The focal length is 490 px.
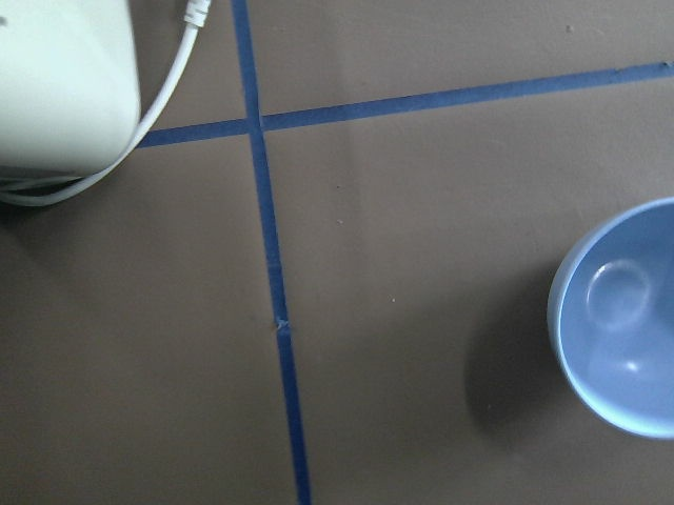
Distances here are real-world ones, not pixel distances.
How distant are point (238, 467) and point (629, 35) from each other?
388 millimetres

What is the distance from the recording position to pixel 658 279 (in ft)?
1.04

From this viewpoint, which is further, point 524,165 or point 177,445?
point 177,445

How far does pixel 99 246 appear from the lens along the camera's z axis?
331 mm

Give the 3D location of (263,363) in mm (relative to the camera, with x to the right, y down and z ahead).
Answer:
(-51, 74, 337)

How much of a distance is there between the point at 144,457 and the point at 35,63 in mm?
266

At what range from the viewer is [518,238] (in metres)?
0.33

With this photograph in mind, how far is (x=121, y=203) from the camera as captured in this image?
0.33m

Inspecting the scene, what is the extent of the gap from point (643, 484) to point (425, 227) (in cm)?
23.7

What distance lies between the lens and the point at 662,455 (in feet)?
1.11

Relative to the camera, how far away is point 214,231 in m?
0.33

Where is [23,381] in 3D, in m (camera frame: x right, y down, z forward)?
(-0.220, 0.088, 0.342)

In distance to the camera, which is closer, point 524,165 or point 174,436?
point 524,165

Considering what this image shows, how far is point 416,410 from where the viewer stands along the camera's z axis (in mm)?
338

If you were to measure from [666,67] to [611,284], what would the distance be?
0.470 ft

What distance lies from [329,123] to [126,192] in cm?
14.2

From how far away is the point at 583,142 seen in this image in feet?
1.04

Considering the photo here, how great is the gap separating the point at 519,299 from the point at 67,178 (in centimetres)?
29.9

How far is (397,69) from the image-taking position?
0.32m

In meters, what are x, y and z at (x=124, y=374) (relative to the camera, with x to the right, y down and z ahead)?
(-0.148, 0.082, 0.340)

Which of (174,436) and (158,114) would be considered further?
(174,436)
